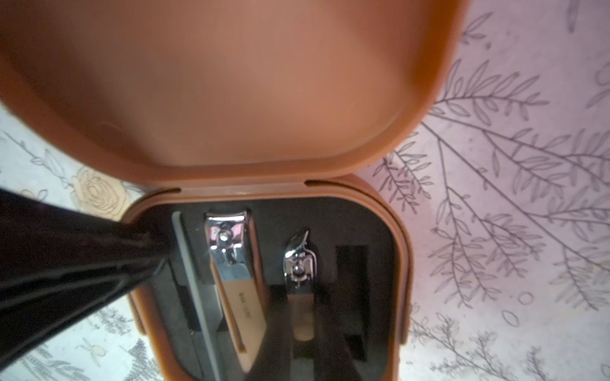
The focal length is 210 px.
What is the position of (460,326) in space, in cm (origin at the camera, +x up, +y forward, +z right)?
(-6.1, 10.1, 7.5)

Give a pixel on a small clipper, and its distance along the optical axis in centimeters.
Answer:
(299,260), 8.1 centimeters

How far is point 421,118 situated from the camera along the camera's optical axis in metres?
0.066

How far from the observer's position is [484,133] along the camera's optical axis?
76 millimetres

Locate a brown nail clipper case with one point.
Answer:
[400, 263]

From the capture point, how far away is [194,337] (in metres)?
0.098

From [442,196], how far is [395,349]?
0.199 ft

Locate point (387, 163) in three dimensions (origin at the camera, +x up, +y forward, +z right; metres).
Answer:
(0.009, 0.082, 0.033)

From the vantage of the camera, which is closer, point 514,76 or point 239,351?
point 514,76

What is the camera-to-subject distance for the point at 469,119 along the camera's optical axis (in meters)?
0.075

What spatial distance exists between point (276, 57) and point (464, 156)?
7.4 centimetres

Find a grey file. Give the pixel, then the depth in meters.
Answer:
[195, 280], 0.086 meters

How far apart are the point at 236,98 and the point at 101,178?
75 mm

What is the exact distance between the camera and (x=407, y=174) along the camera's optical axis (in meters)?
0.082

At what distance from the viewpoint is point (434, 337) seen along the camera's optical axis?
0.341ft

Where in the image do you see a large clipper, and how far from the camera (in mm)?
[235, 263], 79 mm

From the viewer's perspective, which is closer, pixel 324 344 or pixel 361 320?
pixel 324 344

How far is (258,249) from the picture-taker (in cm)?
8.1

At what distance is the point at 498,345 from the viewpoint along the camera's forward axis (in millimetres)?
102

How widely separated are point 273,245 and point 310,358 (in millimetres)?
57
